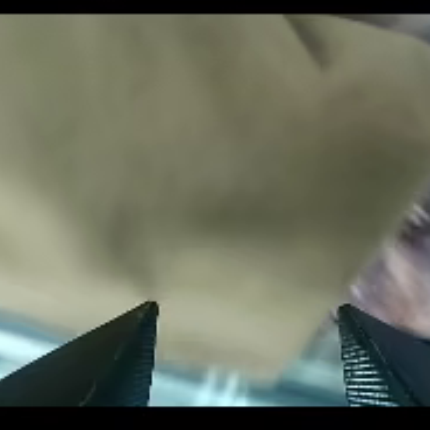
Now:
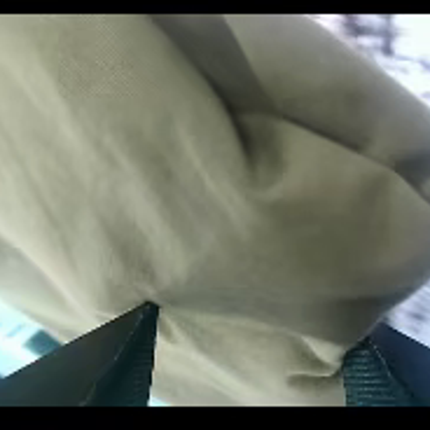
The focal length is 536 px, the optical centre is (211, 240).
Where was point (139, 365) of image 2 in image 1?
on the gripper
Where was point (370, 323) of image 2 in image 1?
on the gripper
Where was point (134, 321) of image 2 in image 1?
on the gripper
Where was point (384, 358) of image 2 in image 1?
on the gripper
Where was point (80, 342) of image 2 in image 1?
on the gripper
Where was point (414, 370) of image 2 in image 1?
on the gripper
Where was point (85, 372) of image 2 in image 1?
on the gripper
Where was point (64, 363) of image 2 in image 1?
on the gripper
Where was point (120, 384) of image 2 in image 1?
on the gripper
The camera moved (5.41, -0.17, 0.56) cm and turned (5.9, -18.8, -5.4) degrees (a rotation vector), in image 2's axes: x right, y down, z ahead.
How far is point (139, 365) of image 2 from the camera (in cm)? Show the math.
Same point in image 1: it moves with the camera, so can't triangulate
Depth by eye ~ 14.6 cm
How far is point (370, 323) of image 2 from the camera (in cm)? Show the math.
Same point in image 1: it moves with the camera, so can't triangulate
Depth by eye ~ 14.5 cm
